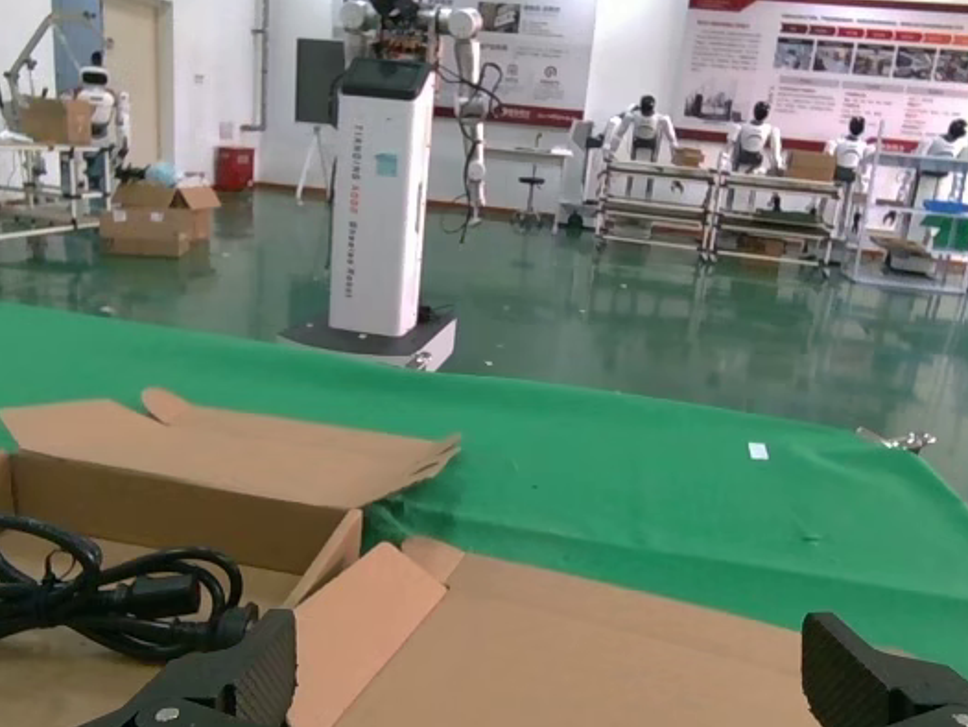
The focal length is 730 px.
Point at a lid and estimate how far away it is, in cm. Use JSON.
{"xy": [266, 462], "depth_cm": 54.0}
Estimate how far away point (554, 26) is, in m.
6.357
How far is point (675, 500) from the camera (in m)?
0.592
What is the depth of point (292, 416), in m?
0.702
